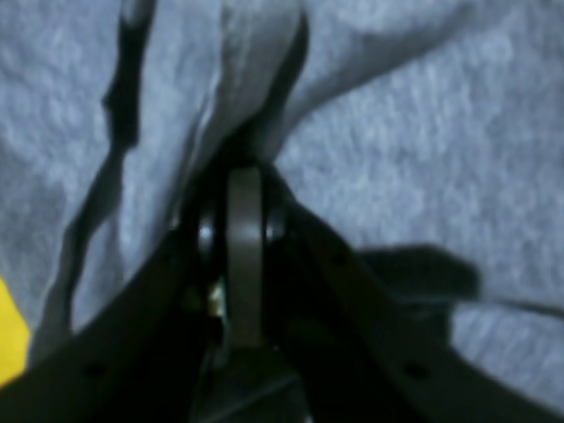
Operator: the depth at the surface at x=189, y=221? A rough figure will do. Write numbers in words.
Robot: ten centimetres
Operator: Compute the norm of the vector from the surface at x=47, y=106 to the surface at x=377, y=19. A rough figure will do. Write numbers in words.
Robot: ten centimetres
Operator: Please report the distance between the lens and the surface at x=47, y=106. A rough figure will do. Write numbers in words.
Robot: twelve centimetres
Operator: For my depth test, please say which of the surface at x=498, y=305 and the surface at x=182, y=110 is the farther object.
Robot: the surface at x=498, y=305
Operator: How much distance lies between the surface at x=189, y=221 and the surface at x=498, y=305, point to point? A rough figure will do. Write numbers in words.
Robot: eight centimetres
